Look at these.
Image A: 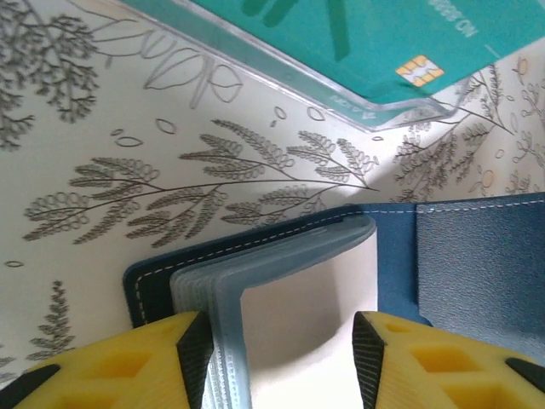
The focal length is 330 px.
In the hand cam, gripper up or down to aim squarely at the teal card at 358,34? Up
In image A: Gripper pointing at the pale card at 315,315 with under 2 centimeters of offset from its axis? Yes
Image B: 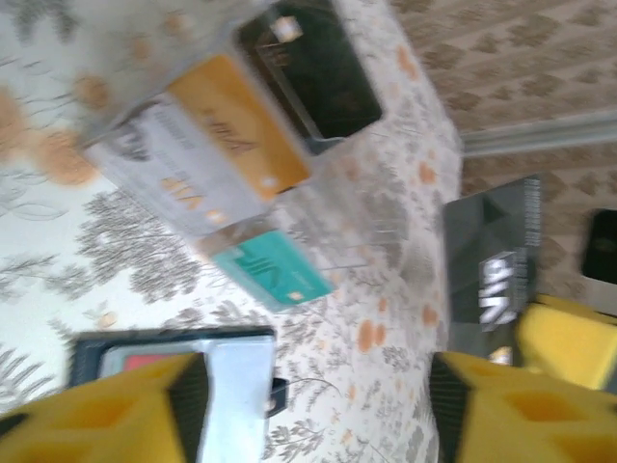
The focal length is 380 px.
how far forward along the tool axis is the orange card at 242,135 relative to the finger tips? 14.1 centimeters
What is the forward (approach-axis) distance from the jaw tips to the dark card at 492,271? 5.3 centimeters
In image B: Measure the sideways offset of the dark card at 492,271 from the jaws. Right by 6.7 centimeters
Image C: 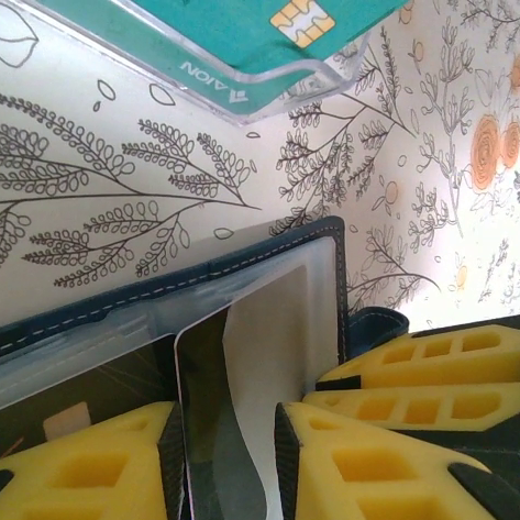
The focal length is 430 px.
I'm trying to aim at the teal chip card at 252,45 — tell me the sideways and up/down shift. Right by 0.4 centimeters, then up by 7.4 centimeters
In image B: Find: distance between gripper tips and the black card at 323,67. 17.6 centimeters
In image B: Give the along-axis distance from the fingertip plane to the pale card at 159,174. 13.6 centimeters
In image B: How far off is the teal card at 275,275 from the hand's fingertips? 19.2 centimeters
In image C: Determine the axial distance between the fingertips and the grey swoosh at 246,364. 2.4 centimeters
